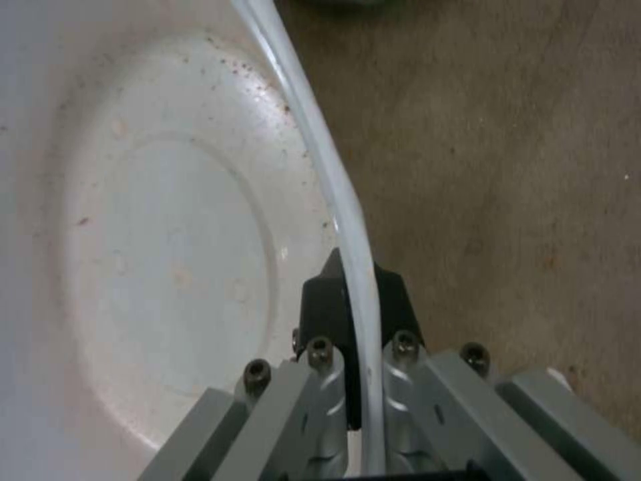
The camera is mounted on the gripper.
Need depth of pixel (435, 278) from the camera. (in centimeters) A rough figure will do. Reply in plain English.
In camera coordinates, pixel (435, 278) has a depth of 66 cm.
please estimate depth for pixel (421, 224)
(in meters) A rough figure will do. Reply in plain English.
The range from the camera to pixel (421, 224) is 0.66 m.
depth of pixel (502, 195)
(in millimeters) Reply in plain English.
The distance between the lens and pixel (502, 195) is 615 mm.
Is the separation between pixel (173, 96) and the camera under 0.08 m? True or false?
False.
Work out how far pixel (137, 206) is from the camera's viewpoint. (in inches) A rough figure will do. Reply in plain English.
The z-distance from the camera to pixel (137, 206) is 7 in.
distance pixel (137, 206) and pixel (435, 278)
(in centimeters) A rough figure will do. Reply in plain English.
The segment joining pixel (137, 206) and pixel (435, 278) has a length of 59 cm.
